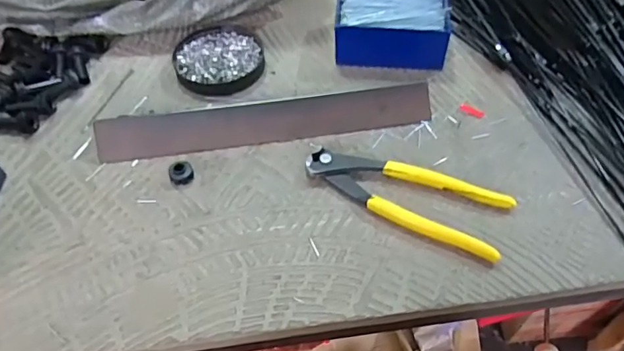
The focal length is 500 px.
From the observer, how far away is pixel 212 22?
0.531 m

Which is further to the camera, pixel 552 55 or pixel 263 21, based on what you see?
pixel 263 21

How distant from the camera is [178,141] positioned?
43.8cm

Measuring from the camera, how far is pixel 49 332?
346 mm

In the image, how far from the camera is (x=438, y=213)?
0.385 m

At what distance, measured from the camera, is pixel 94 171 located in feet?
1.409

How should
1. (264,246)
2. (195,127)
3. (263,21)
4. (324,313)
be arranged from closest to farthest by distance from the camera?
1. (324,313)
2. (264,246)
3. (195,127)
4. (263,21)

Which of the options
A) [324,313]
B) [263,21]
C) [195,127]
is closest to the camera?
[324,313]

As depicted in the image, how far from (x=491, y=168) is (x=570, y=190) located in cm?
6.6

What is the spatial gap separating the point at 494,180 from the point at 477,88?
0.371 ft

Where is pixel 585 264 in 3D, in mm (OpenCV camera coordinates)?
(203, 66, 352)

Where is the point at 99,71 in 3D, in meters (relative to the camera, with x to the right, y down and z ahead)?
(-0.204, -0.101, 0.507)

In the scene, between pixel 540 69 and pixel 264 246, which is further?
pixel 540 69

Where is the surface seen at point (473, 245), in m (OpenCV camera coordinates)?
(0.119, 0.052, 0.357)

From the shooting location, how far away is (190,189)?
0.411 metres

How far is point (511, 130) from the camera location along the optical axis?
435 mm

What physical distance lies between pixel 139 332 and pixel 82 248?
0.085 meters

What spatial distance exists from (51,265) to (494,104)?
390mm

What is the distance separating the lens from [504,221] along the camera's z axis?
378 millimetres

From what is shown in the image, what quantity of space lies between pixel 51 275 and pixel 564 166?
40.9cm

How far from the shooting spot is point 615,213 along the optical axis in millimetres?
375

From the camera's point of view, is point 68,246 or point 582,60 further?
point 582,60

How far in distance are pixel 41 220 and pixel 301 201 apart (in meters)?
0.196
